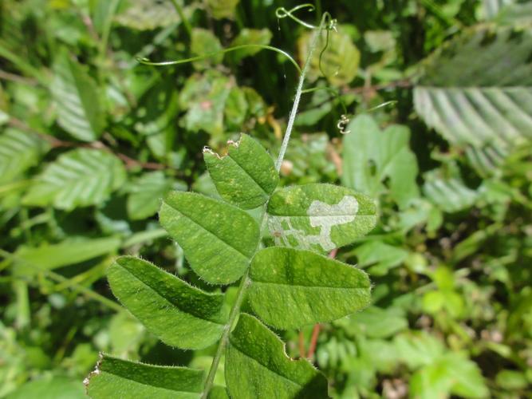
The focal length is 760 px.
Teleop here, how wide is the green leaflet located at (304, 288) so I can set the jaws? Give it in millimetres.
13 mm
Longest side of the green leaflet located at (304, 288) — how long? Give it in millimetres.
20 mm
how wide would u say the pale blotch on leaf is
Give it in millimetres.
9 mm
